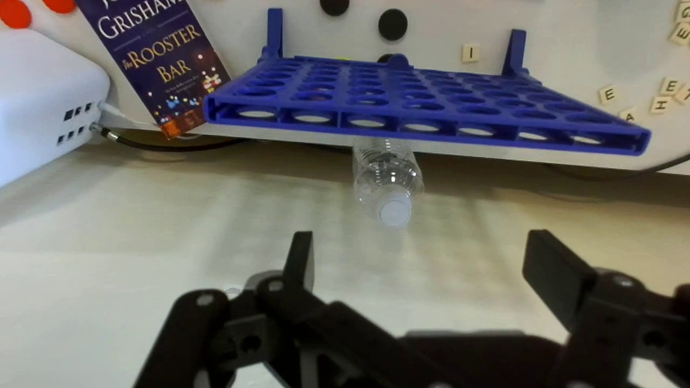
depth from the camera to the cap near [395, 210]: 31.6 centimetres.
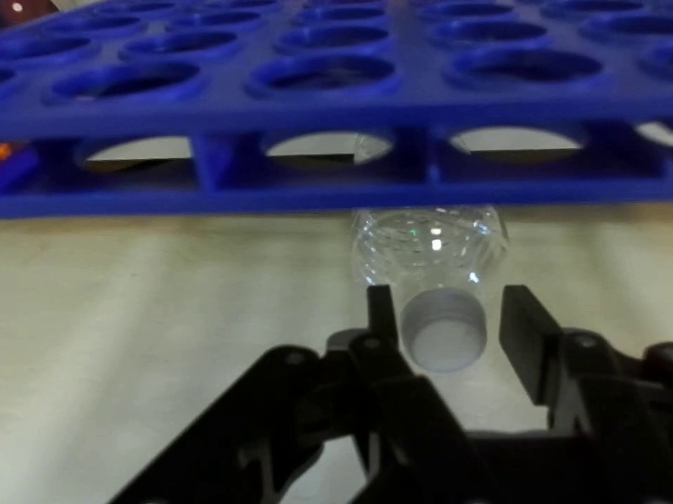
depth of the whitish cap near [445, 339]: 17.0 centimetres.
